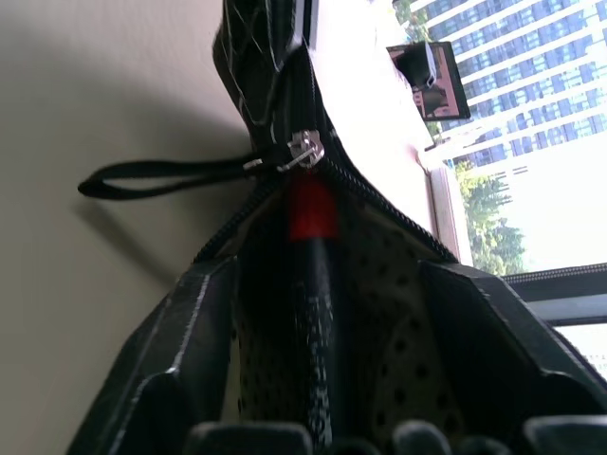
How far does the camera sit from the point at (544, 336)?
63 millimetres
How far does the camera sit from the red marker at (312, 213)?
107 millimetres
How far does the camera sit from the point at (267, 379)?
104 millimetres
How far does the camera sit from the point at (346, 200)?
109 millimetres
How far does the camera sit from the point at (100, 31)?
136 millimetres
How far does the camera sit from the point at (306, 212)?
107 millimetres
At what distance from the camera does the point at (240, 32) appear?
124 millimetres
